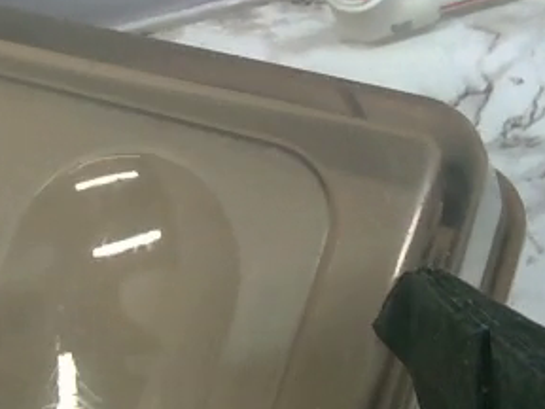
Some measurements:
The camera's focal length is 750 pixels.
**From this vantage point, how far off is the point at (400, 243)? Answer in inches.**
It's about 6.1 inches away.

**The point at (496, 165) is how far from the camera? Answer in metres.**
0.365 metres from the camera.

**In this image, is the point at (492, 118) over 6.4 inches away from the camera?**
yes

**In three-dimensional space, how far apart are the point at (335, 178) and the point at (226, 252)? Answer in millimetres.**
The distance is about 29 millimetres.

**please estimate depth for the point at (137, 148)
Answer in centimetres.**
Looks like 17.5 centimetres.

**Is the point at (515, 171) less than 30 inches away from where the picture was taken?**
yes

